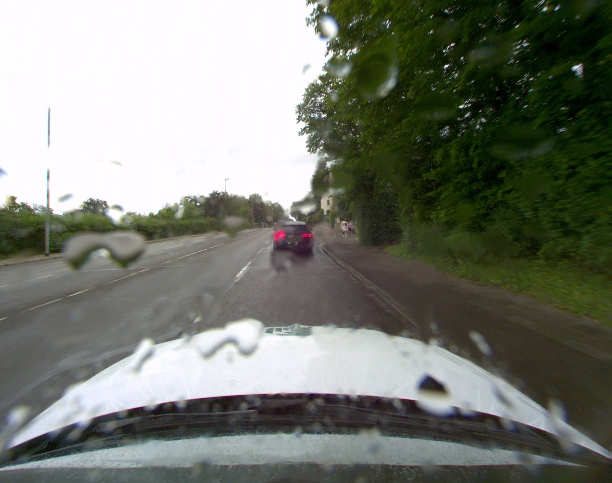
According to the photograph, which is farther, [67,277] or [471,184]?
[67,277]

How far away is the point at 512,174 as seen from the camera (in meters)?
5.28

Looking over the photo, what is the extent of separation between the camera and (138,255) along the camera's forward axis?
14297mm

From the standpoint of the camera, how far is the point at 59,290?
6751 mm

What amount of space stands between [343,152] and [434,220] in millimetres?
7601

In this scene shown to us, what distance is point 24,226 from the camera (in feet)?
56.3

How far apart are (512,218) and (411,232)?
12.1 feet

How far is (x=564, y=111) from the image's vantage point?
387cm

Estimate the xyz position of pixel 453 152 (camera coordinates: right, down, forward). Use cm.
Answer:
(276, -169, 560)

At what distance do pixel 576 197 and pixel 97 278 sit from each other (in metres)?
10.6

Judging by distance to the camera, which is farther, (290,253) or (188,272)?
(290,253)

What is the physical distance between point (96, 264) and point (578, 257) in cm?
1456

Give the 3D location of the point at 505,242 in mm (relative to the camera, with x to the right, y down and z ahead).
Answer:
(4051, -14, 6307)

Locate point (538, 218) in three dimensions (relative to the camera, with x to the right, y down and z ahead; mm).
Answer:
(3527, -378, 4700)

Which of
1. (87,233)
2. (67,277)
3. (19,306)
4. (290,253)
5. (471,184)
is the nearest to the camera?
(19,306)

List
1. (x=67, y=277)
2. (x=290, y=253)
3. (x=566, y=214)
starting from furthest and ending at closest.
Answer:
(x=290, y=253) > (x=67, y=277) > (x=566, y=214)

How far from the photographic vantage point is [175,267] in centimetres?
985

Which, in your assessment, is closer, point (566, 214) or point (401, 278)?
point (566, 214)

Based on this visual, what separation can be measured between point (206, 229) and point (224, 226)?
9.32m

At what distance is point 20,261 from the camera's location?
14935 mm

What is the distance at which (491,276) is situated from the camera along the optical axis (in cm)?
607

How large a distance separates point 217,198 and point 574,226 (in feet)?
180

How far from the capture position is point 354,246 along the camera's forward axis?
14820 millimetres
